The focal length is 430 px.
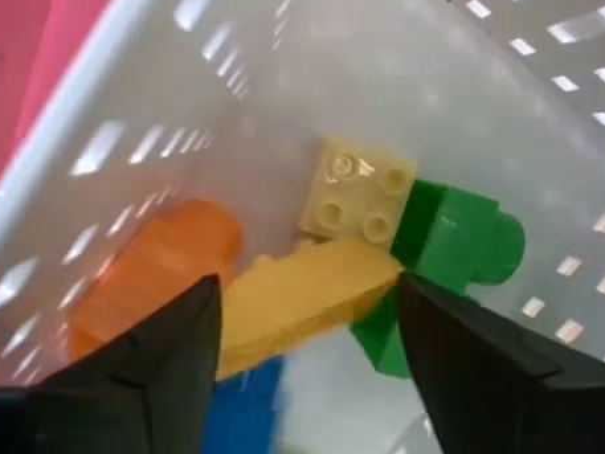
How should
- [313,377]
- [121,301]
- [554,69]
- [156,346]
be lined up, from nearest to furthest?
[156,346], [121,301], [554,69], [313,377]

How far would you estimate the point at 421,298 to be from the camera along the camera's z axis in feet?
0.302

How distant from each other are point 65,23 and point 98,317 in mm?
68

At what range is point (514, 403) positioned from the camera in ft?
0.210

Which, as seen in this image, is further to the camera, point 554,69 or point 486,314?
point 554,69

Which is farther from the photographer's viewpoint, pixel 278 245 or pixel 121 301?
pixel 278 245

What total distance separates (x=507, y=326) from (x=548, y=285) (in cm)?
11.1

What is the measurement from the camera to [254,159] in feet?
0.519

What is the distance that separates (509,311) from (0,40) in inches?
8.54

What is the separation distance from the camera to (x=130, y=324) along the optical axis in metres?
0.107

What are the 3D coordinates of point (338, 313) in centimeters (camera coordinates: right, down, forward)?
(0.9, 2.2, 11.3)

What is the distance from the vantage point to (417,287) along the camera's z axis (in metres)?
0.096

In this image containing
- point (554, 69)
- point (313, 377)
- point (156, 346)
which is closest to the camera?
point (156, 346)

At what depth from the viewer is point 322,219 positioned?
0.467 feet

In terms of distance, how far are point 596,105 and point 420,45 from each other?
0.210 ft

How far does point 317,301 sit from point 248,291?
0.017m

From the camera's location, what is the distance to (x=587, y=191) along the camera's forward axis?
0.566 ft

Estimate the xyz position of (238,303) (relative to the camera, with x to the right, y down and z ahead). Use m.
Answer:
(-0.016, 0.019, 0.104)

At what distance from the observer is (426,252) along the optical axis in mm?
136

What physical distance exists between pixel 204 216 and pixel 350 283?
0.054m

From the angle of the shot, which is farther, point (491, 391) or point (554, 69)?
point (554, 69)

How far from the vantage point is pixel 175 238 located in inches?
4.93

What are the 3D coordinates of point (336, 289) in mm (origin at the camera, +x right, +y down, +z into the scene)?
(9, 16, 113)
